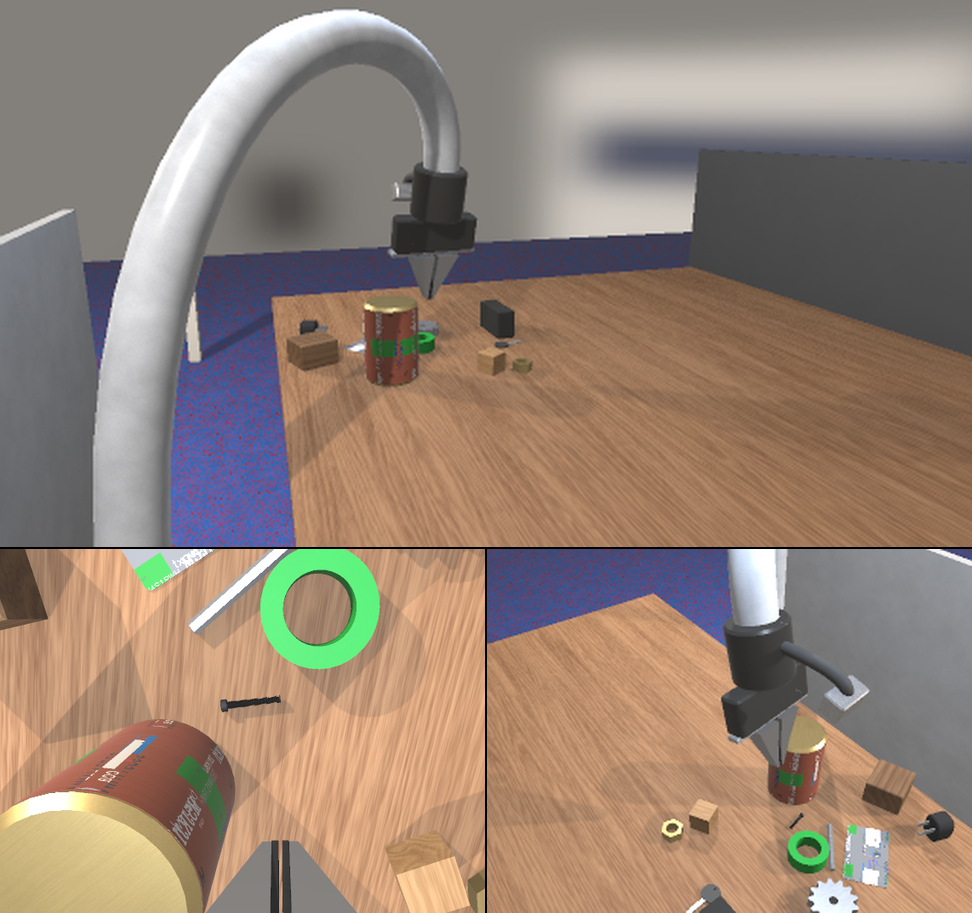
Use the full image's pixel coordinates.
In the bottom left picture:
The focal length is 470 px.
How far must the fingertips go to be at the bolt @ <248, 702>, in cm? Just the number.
10.5

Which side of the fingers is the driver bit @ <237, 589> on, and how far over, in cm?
1.9 left

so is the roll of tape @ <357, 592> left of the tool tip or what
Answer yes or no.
no

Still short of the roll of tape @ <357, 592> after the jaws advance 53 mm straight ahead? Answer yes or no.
yes

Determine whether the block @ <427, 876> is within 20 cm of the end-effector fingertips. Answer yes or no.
yes

